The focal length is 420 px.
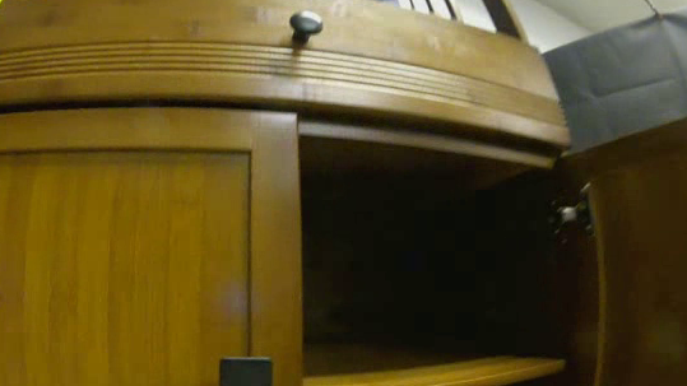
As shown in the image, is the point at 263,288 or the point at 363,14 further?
the point at 363,14

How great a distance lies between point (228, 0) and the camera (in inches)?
12.30

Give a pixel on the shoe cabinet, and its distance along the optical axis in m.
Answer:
(246,75), 0.287 m

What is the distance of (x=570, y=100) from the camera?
46.38 inches

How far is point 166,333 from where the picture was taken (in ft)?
0.71

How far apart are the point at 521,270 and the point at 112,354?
39.5cm

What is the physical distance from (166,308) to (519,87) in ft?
1.28

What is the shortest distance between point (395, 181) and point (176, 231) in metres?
0.26

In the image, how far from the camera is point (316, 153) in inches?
13.58

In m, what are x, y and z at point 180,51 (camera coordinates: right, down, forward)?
(-0.118, -0.127, 0.279)

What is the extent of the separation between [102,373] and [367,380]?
0.20 meters

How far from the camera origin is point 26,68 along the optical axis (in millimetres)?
234

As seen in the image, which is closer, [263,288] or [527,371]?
[263,288]

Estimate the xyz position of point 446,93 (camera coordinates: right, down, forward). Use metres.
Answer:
(0.092, -0.099, 0.342)

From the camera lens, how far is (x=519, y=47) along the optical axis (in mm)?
411

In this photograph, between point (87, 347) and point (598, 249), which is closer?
point (87, 347)

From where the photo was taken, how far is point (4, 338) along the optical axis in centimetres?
17.6

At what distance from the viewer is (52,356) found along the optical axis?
186 millimetres

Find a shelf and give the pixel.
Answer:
[425, 376]
